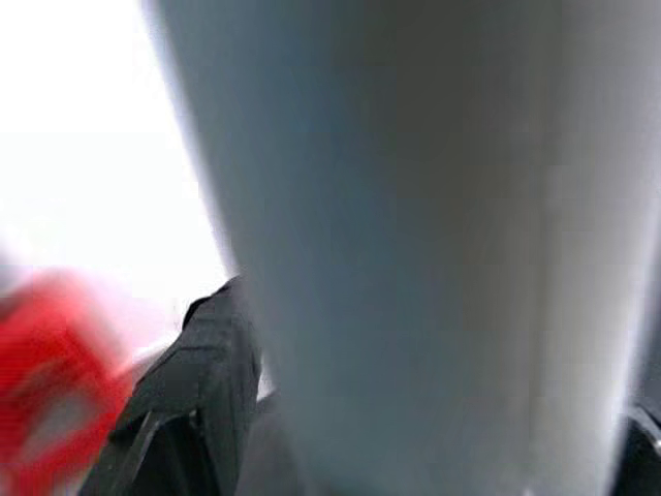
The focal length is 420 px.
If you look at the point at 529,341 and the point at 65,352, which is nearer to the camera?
the point at 529,341

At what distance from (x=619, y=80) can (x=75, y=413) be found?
1.016 meters

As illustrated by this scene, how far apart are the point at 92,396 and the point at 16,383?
157 mm

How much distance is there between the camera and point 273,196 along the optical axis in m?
0.051

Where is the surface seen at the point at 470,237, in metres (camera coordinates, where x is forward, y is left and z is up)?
(0.048, -0.016, 0.001)

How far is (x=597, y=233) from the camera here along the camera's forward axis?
0.058 meters

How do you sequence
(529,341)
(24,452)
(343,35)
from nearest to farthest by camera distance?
1. (343,35)
2. (529,341)
3. (24,452)

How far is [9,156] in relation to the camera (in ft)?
2.463

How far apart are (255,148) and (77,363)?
95.7 cm

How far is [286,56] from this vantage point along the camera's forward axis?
35 mm

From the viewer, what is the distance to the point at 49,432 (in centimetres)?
81.0

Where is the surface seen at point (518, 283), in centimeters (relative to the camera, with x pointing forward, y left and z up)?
(5.3, -2.4, -0.5)

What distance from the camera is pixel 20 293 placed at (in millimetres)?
814

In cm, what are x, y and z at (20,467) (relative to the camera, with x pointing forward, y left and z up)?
(77.8, 58.9, -42.4)

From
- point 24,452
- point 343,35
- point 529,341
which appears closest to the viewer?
point 343,35

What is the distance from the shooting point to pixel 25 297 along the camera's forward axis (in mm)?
816

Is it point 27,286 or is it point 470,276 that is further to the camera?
point 27,286

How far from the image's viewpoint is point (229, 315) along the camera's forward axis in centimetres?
7.6

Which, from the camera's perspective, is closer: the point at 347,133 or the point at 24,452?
the point at 347,133

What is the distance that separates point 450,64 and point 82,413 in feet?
3.271

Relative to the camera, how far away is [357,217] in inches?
1.89

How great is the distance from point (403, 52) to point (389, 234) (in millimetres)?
19
